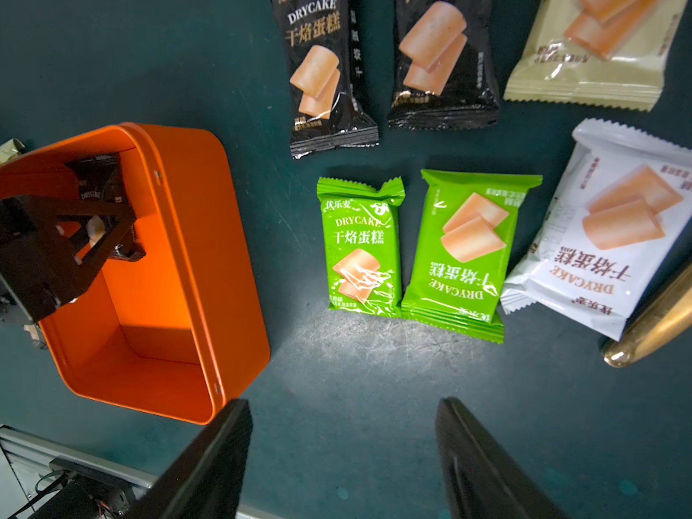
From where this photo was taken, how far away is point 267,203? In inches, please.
7.9
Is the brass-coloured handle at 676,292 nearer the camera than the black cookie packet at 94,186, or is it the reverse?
brass-coloured handle
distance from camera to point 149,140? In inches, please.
5.7
